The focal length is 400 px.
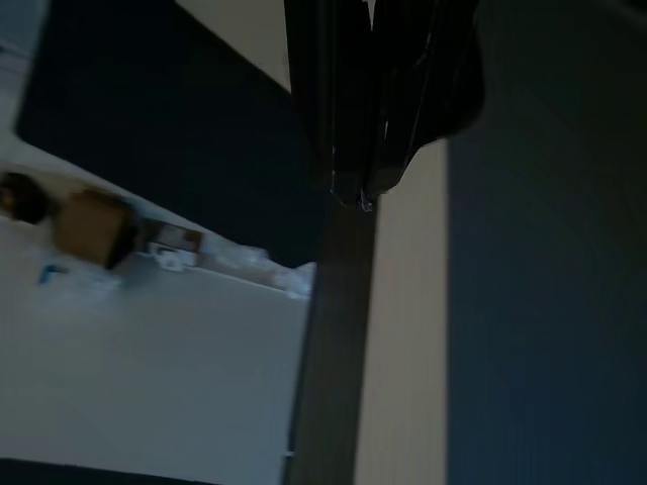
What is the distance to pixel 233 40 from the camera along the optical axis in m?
0.928

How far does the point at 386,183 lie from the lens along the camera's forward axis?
0.089 meters

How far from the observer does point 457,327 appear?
0.302 metres

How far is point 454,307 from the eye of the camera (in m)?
0.307

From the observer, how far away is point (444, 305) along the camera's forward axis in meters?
0.316

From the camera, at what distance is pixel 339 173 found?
0.278 feet

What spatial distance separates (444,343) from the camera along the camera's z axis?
0.998ft

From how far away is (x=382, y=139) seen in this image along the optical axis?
0.243 feet
